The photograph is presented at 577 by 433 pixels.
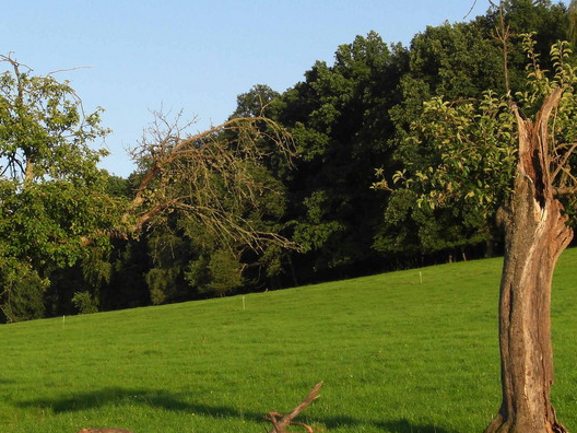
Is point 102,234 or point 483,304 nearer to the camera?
point 102,234

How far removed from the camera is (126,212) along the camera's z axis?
24.5 metres

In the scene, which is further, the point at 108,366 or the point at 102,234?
the point at 108,366

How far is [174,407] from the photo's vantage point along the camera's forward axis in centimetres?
2449

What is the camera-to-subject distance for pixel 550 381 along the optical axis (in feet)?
50.4

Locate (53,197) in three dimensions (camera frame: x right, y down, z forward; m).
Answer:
(-5.89, -0.47, 22.88)

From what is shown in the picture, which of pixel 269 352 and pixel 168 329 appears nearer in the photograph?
pixel 269 352

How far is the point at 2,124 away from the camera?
74.6 ft

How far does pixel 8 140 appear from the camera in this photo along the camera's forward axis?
902 inches

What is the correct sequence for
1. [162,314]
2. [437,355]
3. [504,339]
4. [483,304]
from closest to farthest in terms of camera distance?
[504,339]
[437,355]
[483,304]
[162,314]

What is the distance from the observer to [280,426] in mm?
14142

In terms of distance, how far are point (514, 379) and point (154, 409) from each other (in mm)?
11584

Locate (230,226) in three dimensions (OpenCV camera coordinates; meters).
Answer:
(-1.54, 0.27, 24.29)

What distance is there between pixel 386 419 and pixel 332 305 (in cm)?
3901

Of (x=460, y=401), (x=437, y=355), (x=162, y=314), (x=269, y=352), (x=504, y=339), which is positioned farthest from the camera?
(x=162, y=314)

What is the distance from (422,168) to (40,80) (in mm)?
11154

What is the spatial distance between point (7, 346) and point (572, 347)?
108 ft

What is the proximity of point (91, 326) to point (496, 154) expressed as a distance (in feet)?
162

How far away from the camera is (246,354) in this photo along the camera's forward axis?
37.9 meters

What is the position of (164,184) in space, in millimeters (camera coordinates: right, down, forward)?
(-3279, -850, 24354)

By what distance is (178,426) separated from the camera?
20495 millimetres

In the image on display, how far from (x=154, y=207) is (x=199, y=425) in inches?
260

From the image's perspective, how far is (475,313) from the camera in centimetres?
4591
